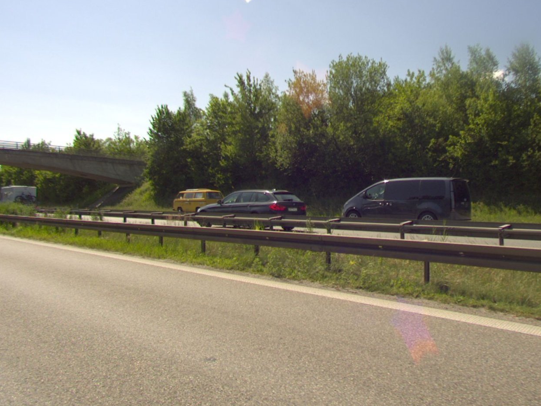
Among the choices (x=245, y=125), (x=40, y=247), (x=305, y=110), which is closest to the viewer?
(x=40, y=247)

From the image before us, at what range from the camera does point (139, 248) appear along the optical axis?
1193 cm

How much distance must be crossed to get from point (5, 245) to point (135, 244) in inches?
198

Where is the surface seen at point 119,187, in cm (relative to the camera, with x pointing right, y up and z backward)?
(-2409, 252, -7222)

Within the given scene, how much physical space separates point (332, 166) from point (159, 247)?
2370 centimetres

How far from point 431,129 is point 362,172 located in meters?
6.24

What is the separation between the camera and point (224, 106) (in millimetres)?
55068

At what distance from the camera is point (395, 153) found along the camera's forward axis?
32.4m

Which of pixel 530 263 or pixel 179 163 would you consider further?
pixel 179 163

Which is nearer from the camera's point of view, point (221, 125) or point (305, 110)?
point (305, 110)

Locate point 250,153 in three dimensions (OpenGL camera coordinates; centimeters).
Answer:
(-207, 523, -4684)

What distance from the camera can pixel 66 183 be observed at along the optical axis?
76.1 metres

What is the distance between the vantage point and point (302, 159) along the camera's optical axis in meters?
38.3

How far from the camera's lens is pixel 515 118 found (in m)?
28.1

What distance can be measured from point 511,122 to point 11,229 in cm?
2991

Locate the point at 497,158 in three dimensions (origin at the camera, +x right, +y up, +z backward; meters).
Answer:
(16.06, 3.05, -29.49)

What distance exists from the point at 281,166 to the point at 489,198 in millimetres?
29331

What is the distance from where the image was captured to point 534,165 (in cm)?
2524

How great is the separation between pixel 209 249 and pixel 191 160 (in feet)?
143

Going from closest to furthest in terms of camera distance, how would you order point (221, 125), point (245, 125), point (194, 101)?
1. point (245, 125)
2. point (221, 125)
3. point (194, 101)

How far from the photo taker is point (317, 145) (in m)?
35.1

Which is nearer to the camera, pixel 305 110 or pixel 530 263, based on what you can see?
pixel 530 263

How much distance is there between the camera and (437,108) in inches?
1256
